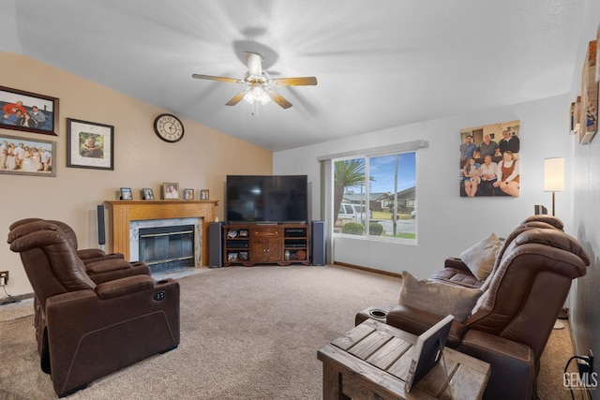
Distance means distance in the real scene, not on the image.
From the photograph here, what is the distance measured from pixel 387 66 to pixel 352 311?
8.66 feet

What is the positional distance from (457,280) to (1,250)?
5.12 m

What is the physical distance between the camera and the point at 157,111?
4.46 meters

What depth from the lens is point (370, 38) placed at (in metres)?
2.36

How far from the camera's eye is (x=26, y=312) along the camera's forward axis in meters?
2.91

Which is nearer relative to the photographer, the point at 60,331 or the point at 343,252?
the point at 60,331

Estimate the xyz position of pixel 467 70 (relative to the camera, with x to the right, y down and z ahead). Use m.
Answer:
(1.68, -1.30, 2.66)

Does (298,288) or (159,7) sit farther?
(298,288)

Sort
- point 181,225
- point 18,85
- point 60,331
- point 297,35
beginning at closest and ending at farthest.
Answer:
point 60,331 → point 297,35 → point 18,85 → point 181,225

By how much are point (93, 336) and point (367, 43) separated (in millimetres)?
3159

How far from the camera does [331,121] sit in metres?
4.23

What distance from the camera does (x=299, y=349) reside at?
2.18 m

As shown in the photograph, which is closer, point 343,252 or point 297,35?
point 297,35

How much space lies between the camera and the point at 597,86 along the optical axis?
132cm

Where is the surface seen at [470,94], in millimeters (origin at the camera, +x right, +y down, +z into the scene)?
(1968, -1225, 3057)

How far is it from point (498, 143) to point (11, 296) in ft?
20.4

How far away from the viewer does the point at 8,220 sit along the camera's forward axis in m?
3.20

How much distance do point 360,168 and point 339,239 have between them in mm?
1393

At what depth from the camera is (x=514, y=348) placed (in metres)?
1.17

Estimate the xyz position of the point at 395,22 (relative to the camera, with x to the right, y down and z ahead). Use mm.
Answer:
(775, -1443, 2152)

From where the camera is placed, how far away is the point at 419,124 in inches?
154

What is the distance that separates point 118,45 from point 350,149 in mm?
3541

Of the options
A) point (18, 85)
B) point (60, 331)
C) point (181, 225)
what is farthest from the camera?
point (181, 225)
